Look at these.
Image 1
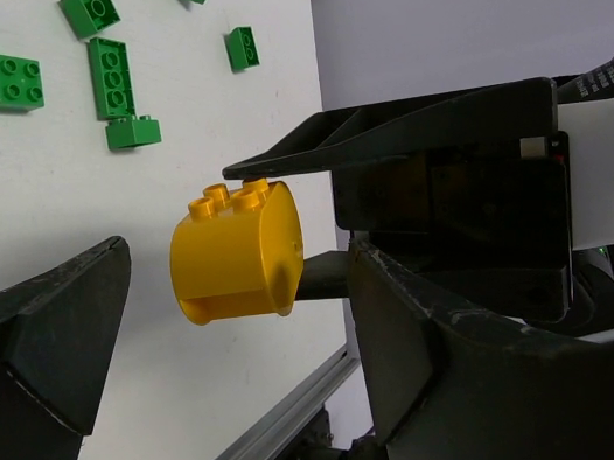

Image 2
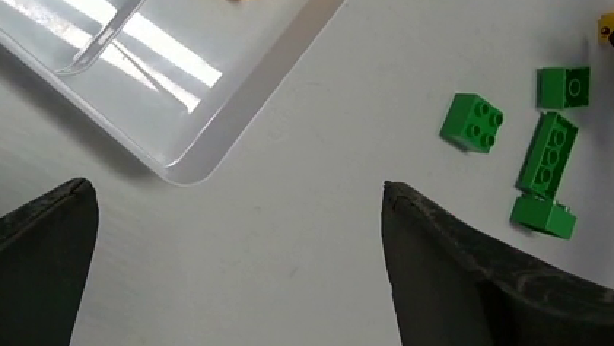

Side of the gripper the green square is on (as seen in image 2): right
